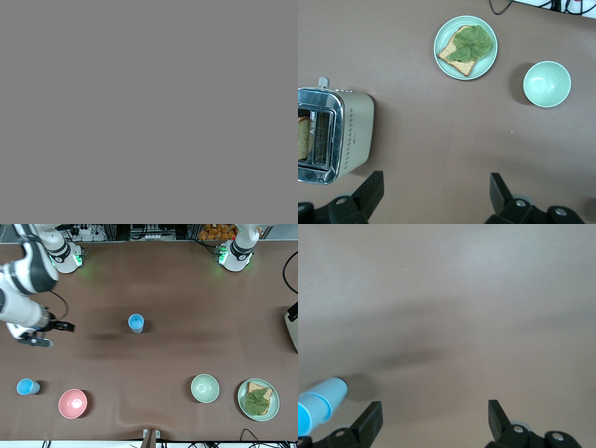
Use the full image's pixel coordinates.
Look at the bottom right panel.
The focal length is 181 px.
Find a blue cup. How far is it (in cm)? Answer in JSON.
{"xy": [319, 407], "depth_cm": 35.5}
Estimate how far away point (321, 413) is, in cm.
35.4
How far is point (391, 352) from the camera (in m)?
0.43
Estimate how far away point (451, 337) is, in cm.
41.3
